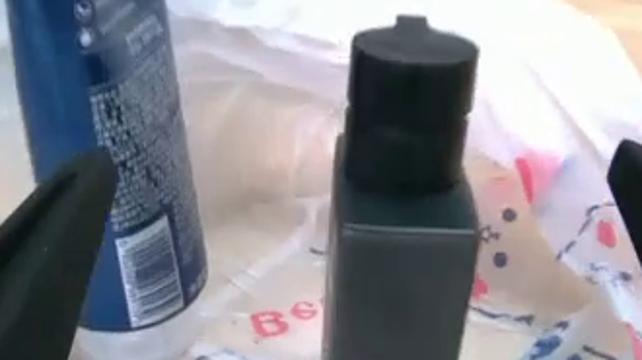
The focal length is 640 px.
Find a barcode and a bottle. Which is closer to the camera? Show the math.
Barcode: at (148, 250), depth: about 20.2 cm
Bottle: at (403, 232), depth: about 14.7 cm
Depths: 14.7 < 20.2
Closer to the camera: bottle
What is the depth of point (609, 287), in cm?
21.4
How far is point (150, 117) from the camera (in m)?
0.194
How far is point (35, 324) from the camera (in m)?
0.087
